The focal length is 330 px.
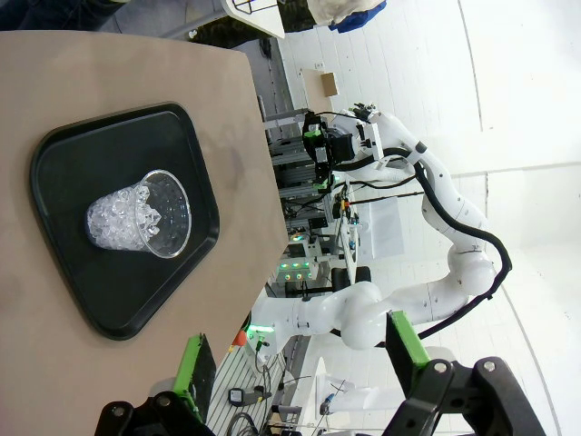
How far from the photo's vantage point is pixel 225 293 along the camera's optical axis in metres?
0.649

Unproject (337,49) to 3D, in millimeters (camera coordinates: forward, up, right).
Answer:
(3670, 2368, 491)

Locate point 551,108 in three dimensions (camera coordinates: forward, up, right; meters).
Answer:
(3.187, 1.706, 3.375)

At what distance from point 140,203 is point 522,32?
4.731 metres

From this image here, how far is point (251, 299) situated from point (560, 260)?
4622 millimetres

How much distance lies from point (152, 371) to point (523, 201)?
4.894 m

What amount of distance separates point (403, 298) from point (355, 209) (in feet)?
7.597

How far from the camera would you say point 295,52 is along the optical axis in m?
3.842

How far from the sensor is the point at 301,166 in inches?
116.78

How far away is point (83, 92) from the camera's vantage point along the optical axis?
0.320 metres

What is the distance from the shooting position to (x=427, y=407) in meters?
0.093

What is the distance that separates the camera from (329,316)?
3.023ft

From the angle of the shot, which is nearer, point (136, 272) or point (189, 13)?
point (136, 272)

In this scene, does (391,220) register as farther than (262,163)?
Yes

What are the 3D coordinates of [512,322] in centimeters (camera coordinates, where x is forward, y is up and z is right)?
(292.6, -93.1, 230.7)

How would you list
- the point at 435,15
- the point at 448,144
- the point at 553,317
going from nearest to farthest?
the point at 553,317 → the point at 435,15 → the point at 448,144

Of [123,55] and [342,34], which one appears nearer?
[123,55]

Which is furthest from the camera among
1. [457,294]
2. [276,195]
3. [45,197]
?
[276,195]

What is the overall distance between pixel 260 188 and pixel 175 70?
16.43 inches

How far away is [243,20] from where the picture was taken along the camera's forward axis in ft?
2.579

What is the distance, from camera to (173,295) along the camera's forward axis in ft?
1.599

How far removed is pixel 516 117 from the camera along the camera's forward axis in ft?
11.241

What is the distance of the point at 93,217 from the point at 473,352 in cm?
339.7
